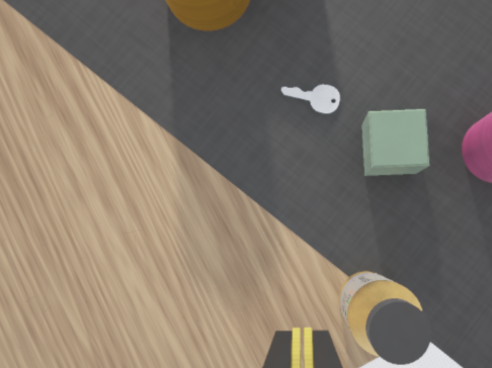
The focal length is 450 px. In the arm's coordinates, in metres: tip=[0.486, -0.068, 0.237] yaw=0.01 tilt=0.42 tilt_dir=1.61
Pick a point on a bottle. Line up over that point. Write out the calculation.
Bottle: at (385, 317)
Where the gripper would land: (305, 274)
Gap right in the picture ≈ 0.039 m
Gap up in the picture ≈ -0.011 m
Picture right, in the arm's axes = (cos(yaw), sin(yaw)) = (cos(0.01), sin(0.01)) = (1.000, 0.010)
Picture up, in the arm's axes = (-sin(yaw), cos(yaw)) = (-0.010, 1.000)
Move = gap right · picture right + gap up · picture up = 0.039 · (1.000, 0.010) + (-0.011) · (-0.010, 1.000) = (0.039, -0.011) m
Target = tip + move = (0.486, -0.068) + (0.039, -0.011) = (0.525, -0.079) m
Length of the move = √(0.039² + (-0.011)²) = 0.041 m
Lined up before moving (within 0.02 m)? 0.041 ≥ 0.02, so no
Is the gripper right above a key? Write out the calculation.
Key: at (317, 97)
Where the gripper would land: (305, 274)
Gap right in the picture ≈ 0.010 m
Gap up in the picture ≈ 0.138 m
Picture right, in the arm's axes = (cos(yaw), sin(yaw)) = (cos(0.01), sin(0.01)) = (1.000, 0.010)
Picture up, in the arm's axes = (-sin(yaw), cos(yaw)) = (-0.010, 1.000)
Move = gap right · picture right + gap up · picture up = 0.010 · (1.000, 0.010) + 0.138 · (-0.010, 1.000) = (0.009, 0.138) m
Target = tip + move = (0.486, -0.068) + (0.009, 0.138) = (0.495, 0.070) m
Length of the move = √(0.009² + 0.138²) = 0.138 m
Lined up (within 0.02 m)? 0.138 ≥ 0.02, so no
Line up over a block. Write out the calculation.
Block: at (395, 142)
Where the gripper would land: (305, 274)
Gap right in the picture ≈ 0.063 m
Gap up in the picture ≈ 0.093 m
Picture right, in the arm's axes = (cos(yaw), sin(yaw)) = (cos(0.01), sin(0.01)) = (1.000, 0.010)
Picture up, in the arm's axes = (-sin(yaw), cos(yaw)) = (-0.010, 1.000)
Move = gap right · picture right + gap up · picture up = 0.063 · (1.000, 0.010) + 0.093 · (-0.010, 1.000) = (0.062, 0.094) m
Target = tip + move = (0.486, -0.068) + (0.062, 0.094) = (0.548, 0.026) m
Length of the move = √(0.062² + 0.094²) = 0.113 m
Lined up before moving (within 0.02 m)? 0.113 ≥ 0.02, so no
